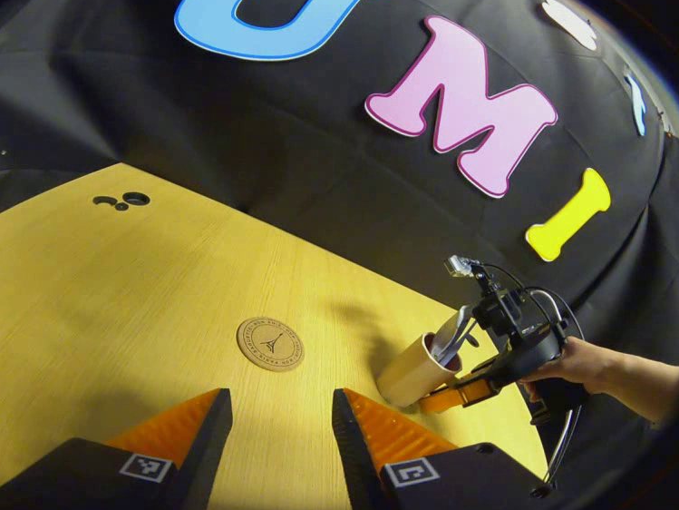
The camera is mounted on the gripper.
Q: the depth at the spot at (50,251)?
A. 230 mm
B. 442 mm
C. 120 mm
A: A
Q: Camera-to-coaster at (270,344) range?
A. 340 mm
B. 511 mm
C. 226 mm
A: A
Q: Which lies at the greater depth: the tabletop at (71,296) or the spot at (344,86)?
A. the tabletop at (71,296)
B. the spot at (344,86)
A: B
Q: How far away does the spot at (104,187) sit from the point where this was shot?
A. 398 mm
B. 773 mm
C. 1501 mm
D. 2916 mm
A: A
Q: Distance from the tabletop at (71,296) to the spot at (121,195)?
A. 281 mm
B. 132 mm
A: A
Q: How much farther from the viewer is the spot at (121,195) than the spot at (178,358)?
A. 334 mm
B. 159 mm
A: B
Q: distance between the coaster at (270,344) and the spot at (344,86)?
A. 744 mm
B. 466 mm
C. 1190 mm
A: B
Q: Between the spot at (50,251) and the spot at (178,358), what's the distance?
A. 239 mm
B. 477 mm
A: A
